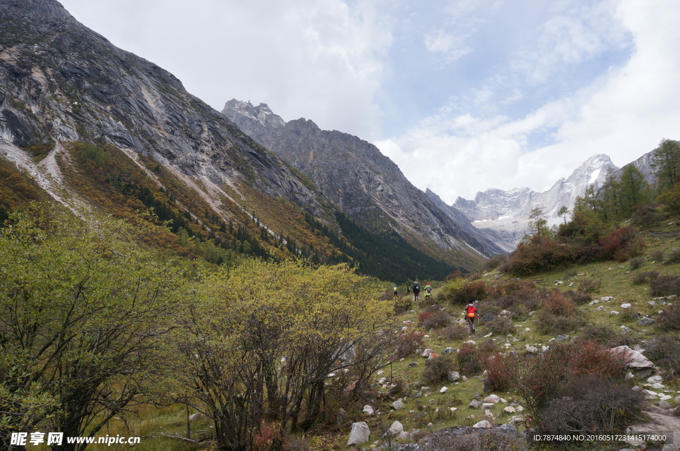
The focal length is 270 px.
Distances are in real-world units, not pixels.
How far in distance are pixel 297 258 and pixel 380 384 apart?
24.2 feet

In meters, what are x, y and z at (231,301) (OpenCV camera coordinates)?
(-3.84, 2.69, 9.71)

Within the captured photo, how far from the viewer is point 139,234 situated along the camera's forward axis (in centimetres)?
959

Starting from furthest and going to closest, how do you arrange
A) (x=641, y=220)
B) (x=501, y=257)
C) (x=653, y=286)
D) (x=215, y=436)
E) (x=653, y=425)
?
1. (x=501, y=257)
2. (x=641, y=220)
3. (x=653, y=286)
4. (x=215, y=436)
5. (x=653, y=425)

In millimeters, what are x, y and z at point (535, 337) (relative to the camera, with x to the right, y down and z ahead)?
(9331, 5339, 13117)

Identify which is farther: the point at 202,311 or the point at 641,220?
the point at 641,220

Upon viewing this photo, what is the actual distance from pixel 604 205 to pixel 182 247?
260 ft

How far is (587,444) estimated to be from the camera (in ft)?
17.9

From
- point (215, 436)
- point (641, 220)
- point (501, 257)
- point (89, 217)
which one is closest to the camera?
point (89, 217)

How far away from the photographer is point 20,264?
6.86m

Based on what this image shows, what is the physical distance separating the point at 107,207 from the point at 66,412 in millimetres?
84830

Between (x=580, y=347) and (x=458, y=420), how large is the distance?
4455 mm

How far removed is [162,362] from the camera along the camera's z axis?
830 cm

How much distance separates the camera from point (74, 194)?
71.5 metres

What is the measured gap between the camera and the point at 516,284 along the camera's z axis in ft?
74.5

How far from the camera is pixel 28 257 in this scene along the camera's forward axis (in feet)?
24.2

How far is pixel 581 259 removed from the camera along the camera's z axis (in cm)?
2233

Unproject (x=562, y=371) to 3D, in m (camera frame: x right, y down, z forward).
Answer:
(5.83, 3.83, 7.22)

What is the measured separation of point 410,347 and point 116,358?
14029 mm

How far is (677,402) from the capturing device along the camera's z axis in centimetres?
620

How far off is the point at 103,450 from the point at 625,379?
1729 cm

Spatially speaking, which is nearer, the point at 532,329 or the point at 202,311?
the point at 202,311

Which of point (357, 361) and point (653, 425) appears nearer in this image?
point (653, 425)
